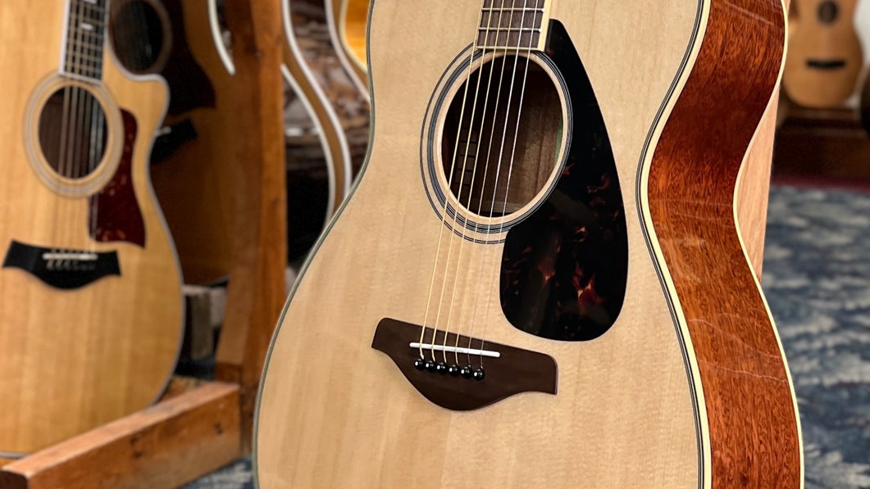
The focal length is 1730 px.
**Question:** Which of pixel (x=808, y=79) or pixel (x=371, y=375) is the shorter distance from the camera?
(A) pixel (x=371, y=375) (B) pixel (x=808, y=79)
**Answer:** (A)

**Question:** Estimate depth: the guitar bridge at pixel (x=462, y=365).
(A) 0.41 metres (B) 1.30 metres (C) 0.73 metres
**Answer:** (B)

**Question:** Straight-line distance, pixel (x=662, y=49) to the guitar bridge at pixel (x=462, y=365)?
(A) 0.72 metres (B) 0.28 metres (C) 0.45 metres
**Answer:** (B)

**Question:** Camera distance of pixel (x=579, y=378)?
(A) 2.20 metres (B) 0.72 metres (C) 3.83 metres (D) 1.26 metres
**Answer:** (D)

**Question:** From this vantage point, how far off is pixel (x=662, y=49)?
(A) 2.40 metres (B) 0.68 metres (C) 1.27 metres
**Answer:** (C)

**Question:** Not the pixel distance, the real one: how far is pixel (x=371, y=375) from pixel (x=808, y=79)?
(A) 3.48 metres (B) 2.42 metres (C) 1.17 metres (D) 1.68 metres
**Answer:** (A)

